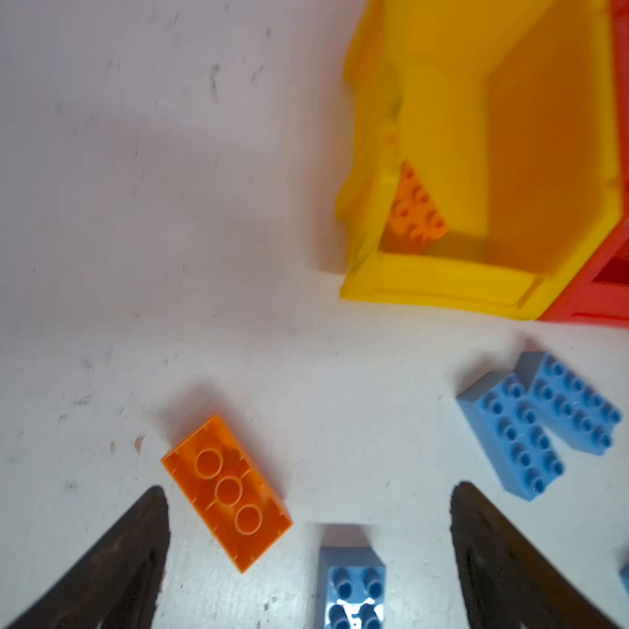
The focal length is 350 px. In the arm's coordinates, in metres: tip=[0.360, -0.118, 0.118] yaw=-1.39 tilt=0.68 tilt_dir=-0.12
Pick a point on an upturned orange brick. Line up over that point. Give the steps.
Upturned orange brick: pixel (227, 493)
Going straight down, the gripper lands at: (259, 439)
Error right in the picture ≈ -0.017 m
Error up in the picture ≈ -0.020 m
Picture right, in the arm's axes = (cos(yaw), sin(yaw)) = (cos(-1.39), sin(-1.39)) = (0.180, -0.984)
Picture up, in the arm's axes = (-sin(yaw), cos(yaw)) = (0.984, 0.180)
Move = error right · picture right + error up · picture up = -0.017 · (0.180, -0.984) + (-0.020) · (0.984, 0.180) = (-0.023, 0.013) m
Target = tip + move = (0.360, -0.118) + (-0.023, 0.013) = (0.337, -0.105) m
Distance to move = √((-0.023)² + 0.013²) = 0.026 m
Lined up to begin with (within 0.02 m)? 0.026 ≥ 0.02, so no
